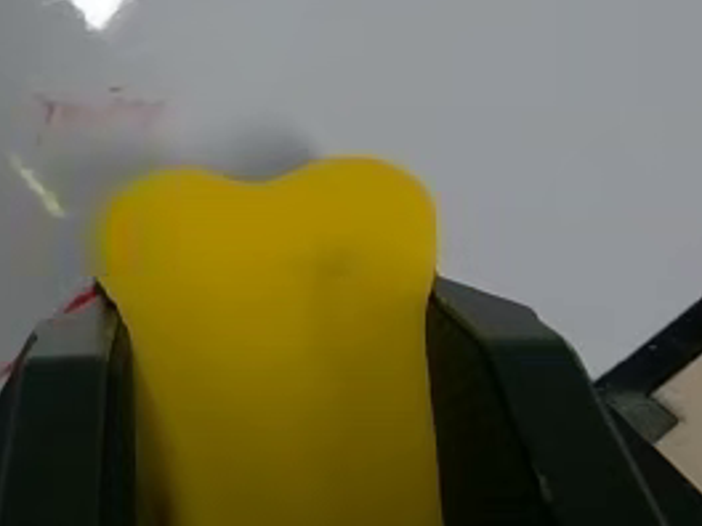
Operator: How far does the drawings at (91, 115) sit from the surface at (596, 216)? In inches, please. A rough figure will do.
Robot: Estimated: 2 inches.
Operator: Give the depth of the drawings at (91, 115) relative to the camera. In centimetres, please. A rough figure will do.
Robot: Maybe 11 centimetres.
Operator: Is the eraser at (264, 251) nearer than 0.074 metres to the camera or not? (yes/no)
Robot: No.
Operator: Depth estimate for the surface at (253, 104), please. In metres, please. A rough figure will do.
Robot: The depth is 0.11 metres.
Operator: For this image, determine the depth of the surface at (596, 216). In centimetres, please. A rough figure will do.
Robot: It's 12 centimetres away.
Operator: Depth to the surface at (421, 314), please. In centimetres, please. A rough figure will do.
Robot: Maybe 10 centimetres.
